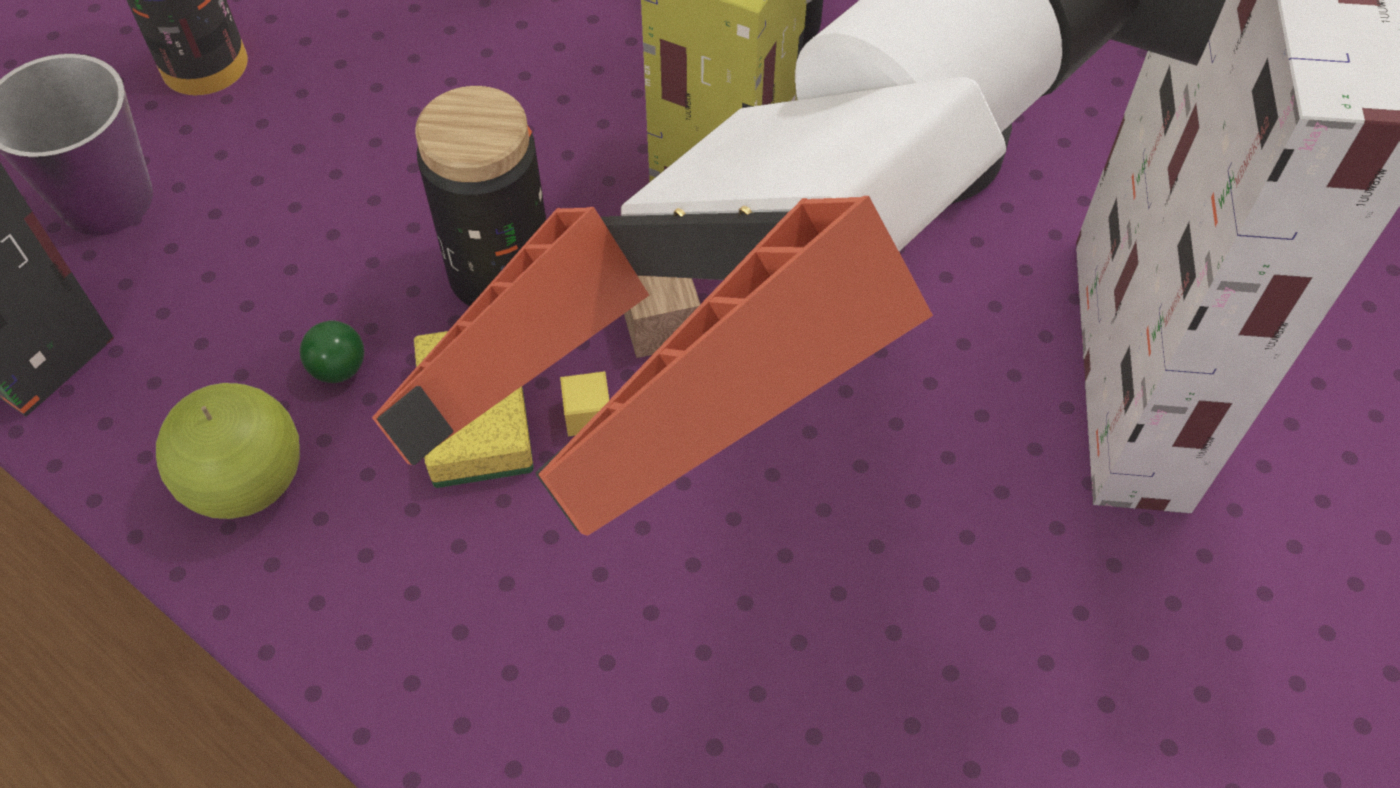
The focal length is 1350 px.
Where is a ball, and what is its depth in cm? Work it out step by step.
Location: (332, 351)
Edges: (300, 352), (363, 352)
Span in the image = 363 - 300 = 63 px
Real span ≈ 3.5 cm
Distance = focal length * real span / span in the image = 1350 * 3.5 / 63 = 75.0 cm
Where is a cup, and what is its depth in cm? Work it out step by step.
Location: (63, 116)
Edges: (44, 57), (94, 234)
Span in the image = sqrt((94 - 44)^2 + (234 - 57)^2) = 184 px
Real span ≈ 10.9 cm
Distance = focal length * real span / span in the image = 1350 * 10.9 / 184 = 80.0 cm
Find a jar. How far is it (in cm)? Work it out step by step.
Location: (479, 183)
Edges: (429, 206), (539, 177)
Span in the image = sqrt((539 - 429)^2 + (206 - 177)^2) = 114 px
Real span ≈ 6.3 cm
Distance = focal length * real span / span in the image = 1350 * 6.3 / 114 = 74.6 cm
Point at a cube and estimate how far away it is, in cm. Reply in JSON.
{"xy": [583, 399], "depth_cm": 75.6}
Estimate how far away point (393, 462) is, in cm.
76.3
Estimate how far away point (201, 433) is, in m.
0.696
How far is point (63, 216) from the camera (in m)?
0.837
